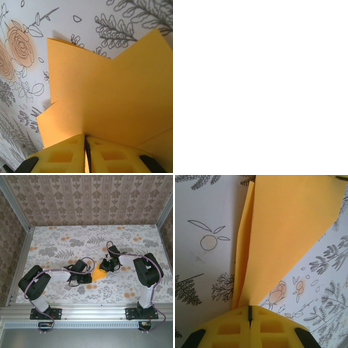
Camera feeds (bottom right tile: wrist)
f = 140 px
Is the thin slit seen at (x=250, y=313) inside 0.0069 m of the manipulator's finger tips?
no
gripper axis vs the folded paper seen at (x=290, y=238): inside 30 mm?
no
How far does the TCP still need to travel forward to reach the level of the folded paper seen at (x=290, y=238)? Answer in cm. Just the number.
3
